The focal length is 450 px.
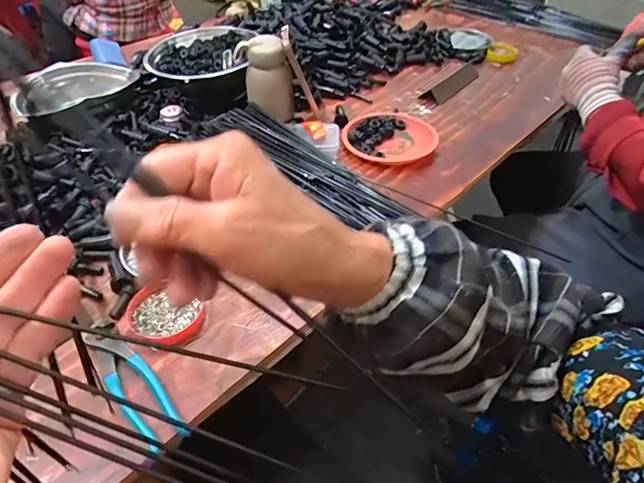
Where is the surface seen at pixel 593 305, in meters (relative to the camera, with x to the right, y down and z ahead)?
(0.182, 0.043, 0.299)

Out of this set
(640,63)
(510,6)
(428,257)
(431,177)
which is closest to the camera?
(428,257)

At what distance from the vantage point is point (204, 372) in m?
0.451

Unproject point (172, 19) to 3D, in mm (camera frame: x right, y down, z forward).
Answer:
(-704, -1046, 2104)

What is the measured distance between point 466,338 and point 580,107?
626mm

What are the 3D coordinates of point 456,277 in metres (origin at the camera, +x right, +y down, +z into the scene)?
(0.074, 0.019, 0.244)

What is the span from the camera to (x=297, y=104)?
0.853m

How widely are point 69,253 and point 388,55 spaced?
36.25 inches

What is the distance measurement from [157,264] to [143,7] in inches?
77.40

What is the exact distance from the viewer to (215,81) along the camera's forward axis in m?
0.814

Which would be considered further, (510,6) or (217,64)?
(510,6)

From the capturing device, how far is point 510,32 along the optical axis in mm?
1120

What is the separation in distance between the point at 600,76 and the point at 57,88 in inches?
34.60

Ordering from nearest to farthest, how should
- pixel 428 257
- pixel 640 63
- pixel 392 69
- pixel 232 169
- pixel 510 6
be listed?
pixel 232 169, pixel 428 257, pixel 640 63, pixel 392 69, pixel 510 6

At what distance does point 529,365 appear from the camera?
0.918ft

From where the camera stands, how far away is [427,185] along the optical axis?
667 mm

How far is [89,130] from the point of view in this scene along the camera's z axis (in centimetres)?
75.1

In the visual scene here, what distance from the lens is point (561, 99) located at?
0.748 m

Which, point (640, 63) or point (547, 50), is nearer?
point (640, 63)

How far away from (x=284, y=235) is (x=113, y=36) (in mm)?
1982

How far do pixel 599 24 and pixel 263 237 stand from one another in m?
1.181

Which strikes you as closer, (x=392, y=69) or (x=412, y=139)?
(x=412, y=139)

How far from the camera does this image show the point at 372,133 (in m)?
0.763
